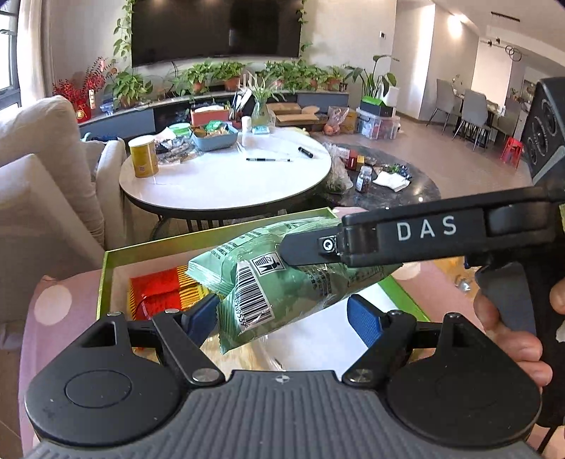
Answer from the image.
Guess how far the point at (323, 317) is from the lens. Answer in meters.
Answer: 0.275 m
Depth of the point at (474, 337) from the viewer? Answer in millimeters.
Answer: 70 mm
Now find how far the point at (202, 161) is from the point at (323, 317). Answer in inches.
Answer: 27.6 in
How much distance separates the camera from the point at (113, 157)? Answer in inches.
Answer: 26.0 in
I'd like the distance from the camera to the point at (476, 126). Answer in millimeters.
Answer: 2831 mm
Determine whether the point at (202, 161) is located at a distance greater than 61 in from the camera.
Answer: no
